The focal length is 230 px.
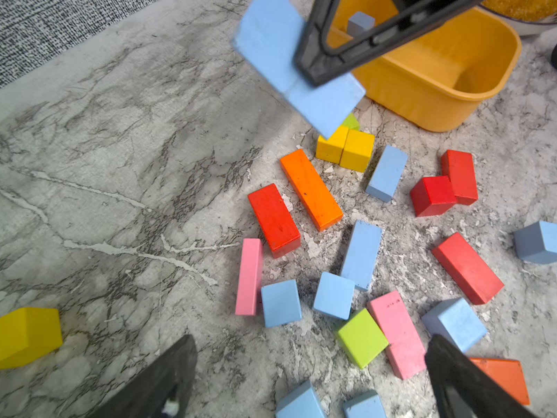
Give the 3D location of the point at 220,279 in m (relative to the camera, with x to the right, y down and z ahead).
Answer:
(-0.052, 0.061, 0.224)

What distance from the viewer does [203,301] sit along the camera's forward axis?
21.8 centimetres

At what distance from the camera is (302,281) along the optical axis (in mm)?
218

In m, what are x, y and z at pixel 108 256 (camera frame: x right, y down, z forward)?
(-0.157, 0.042, 0.240)

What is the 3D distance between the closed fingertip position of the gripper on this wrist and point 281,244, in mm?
114

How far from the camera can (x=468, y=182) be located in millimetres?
229

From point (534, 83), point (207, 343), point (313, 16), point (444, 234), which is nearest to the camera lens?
point (313, 16)

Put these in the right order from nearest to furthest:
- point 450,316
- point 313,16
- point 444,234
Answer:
1. point 313,16
2. point 450,316
3. point 444,234

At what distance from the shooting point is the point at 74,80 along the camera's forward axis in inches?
13.23

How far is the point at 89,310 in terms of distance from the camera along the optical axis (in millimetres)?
222

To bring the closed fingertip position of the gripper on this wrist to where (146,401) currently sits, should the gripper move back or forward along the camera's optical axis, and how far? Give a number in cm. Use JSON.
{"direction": "back", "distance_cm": 1.7}

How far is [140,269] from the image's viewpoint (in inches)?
9.19

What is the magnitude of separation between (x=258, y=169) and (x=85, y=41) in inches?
12.50

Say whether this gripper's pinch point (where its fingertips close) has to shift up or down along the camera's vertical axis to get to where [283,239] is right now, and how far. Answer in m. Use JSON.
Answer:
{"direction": "up", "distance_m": 0.027}

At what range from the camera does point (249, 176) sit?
0.874ft

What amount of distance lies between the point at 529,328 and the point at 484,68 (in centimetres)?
29.8

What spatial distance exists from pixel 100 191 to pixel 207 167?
109 mm

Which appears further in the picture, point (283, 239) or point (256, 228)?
point (256, 228)

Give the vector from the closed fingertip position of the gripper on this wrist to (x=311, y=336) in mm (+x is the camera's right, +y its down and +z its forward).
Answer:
(17, 52, 106)

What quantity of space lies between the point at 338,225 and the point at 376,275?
57 millimetres

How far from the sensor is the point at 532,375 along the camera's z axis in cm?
17.2

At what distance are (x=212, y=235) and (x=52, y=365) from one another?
0.489ft

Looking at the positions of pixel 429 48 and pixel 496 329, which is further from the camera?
pixel 429 48

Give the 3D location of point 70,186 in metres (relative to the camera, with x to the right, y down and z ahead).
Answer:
(-0.214, -0.022, 0.273)

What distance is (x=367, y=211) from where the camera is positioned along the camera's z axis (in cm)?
24.1

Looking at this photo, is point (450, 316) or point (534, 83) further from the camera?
point (534, 83)

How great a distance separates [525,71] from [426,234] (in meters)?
0.322
